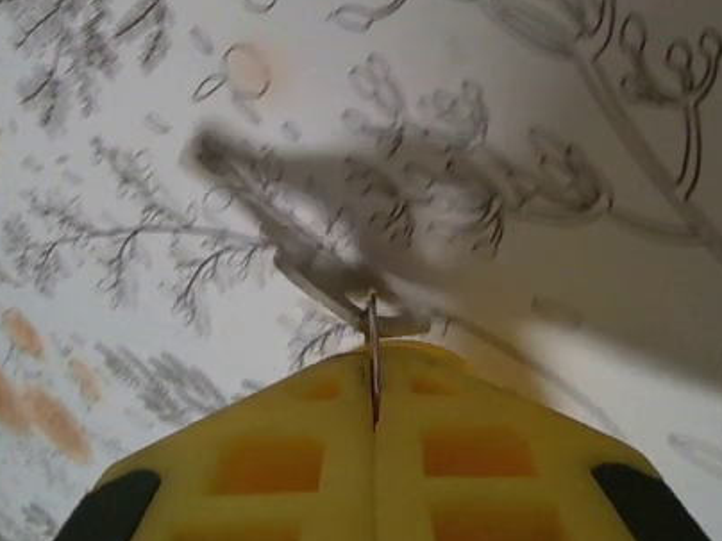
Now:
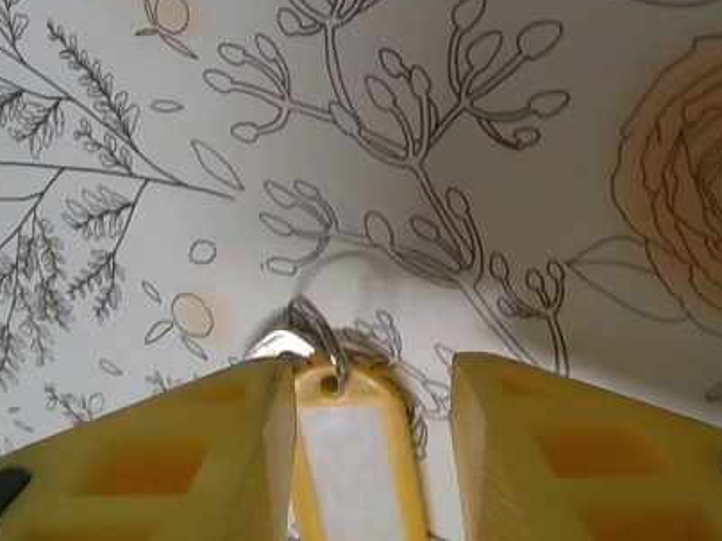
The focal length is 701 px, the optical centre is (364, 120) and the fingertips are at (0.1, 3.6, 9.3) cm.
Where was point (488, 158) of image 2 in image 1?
out of view
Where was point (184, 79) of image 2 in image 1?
out of view
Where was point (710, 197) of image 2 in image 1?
out of view
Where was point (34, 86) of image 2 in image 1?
out of view
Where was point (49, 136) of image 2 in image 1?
out of view
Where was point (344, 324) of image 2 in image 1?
[421, 94]
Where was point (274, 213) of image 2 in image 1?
out of view
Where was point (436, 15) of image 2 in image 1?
out of view
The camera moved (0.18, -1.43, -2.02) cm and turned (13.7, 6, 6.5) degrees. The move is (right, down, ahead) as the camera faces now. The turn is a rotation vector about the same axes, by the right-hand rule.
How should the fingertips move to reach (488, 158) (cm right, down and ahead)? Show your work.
Match in image 1: out of view, so can't triangulate
Estimated depth ≈ 9.6 cm
Right of the camera = (x − centre x) × depth / focal length = (488 − 364) × 9.6 / 701 = 1.7 cm
Down from the camera = (y − centre y) × depth / focal length = (158 − 120) × 9.6 / 701 = 0.5 cm
Offset = (right, down, depth) − fingertips = (1.7, 0.5, 9.6) − (0.1, 3.6, 9.3) = (1.6, -3.1, 0.3) cm
Is that point where the fingertips would close? no
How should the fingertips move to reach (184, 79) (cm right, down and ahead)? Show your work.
Match in image 1: out of view, so can't triangulate
Estimated depth ≈ 11.4 cm
Right of the camera = (x − centre x) × depth / focal length = (184 − 364) × 11.4 / 701 = -2.9 cm
Down from the camera = (y − centre y) × depth / focal length = (79 − 120) × 11.4 / 701 = -0.7 cm
Offset = (right, down, depth) − fingertips = (-2.9, -0.7, 11.4) − (0.1, 3.6, 9.3) = (-3.0, -4.3, 2.1) cm
Is that point where the fingertips would close? no
